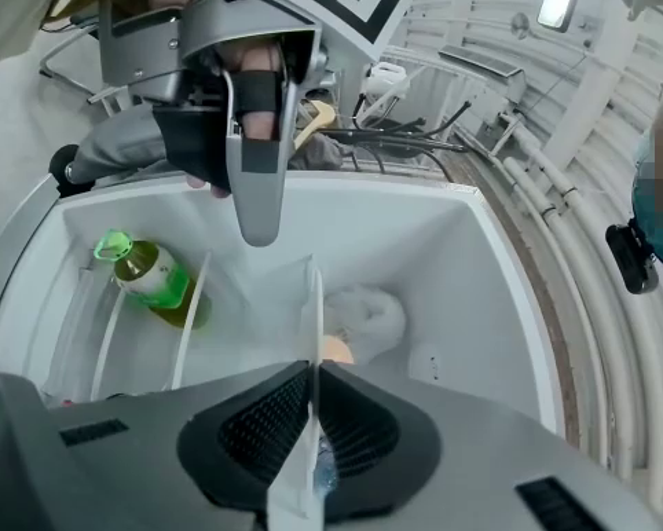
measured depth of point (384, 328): 38.8cm
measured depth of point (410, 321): 41.3cm
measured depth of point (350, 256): 39.2cm
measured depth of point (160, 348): 45.0cm
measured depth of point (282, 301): 57.1cm
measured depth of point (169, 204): 25.4cm
